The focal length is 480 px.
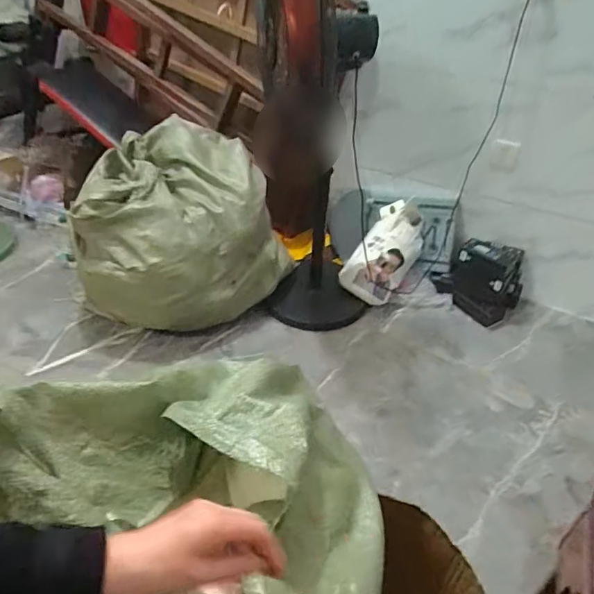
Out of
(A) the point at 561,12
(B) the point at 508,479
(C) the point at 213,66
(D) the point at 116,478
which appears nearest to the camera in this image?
(D) the point at 116,478

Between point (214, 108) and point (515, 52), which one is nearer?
point (515, 52)

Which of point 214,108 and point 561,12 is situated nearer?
point 561,12

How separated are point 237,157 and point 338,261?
0.63m

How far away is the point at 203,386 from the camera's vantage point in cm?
71.3

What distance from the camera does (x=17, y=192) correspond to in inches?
89.10

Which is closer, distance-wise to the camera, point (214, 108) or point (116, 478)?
point (116, 478)

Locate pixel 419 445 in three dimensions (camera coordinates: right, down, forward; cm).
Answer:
(35.8, 43.6, 141.8)

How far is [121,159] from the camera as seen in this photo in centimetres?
161.0

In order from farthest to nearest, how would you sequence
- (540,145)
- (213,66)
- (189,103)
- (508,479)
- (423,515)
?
(189,103) > (213,66) > (540,145) > (508,479) > (423,515)

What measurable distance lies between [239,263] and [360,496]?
106.5cm

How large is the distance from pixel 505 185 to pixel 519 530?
46.71 inches

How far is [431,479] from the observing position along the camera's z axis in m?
1.33

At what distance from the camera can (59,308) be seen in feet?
5.90

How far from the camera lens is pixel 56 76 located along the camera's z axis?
213.5 cm

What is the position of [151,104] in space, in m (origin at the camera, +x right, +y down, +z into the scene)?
(-0.693, -0.918, 2.308)

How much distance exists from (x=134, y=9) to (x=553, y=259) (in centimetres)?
202.0

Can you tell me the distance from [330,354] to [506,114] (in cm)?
104.3

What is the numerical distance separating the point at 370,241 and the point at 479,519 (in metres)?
1.02

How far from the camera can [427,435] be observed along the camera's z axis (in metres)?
1.45

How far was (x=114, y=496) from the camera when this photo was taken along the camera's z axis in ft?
1.90

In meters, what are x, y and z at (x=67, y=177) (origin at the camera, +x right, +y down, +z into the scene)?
(-1.021, -0.533, 2.157)

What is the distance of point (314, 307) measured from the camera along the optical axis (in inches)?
71.40
